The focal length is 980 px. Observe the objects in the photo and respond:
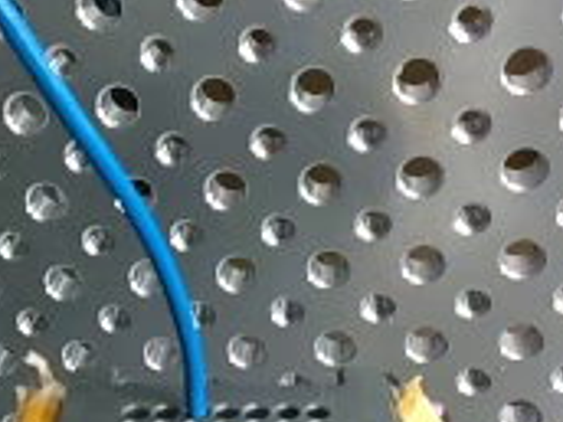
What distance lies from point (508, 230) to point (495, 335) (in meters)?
0.025

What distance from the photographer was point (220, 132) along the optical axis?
203 millimetres

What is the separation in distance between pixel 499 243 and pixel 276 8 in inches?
2.63

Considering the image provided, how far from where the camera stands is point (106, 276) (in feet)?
0.719

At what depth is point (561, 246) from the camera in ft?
0.684

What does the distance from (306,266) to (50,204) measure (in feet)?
0.191

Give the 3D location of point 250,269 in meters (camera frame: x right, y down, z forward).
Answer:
(-0.007, 0.013, 0.221)

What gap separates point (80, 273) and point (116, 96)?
4.2 centimetres

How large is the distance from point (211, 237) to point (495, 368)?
0.229 feet

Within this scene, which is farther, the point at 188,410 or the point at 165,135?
the point at 165,135

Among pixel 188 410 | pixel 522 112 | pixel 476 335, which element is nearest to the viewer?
pixel 188 410

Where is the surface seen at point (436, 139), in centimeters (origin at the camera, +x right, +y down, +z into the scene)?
(3.1, -1.4, 20.1)

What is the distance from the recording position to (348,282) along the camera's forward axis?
0.215 metres

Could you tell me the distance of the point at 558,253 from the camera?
20.9cm

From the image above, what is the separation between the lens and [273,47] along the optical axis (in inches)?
7.77

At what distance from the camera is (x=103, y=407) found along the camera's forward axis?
0.390 ft

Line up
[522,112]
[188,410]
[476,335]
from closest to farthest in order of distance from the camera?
1. [188,410]
2. [522,112]
3. [476,335]

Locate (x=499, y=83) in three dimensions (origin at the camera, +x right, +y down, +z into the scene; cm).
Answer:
(4.1, -2.4, 19.5)

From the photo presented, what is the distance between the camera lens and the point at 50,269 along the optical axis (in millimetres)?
219

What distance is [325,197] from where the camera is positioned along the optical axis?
0.210 m

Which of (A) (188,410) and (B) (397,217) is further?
(B) (397,217)

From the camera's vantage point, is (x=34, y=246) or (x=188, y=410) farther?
(x=34, y=246)

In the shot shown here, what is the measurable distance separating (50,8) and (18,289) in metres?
0.065
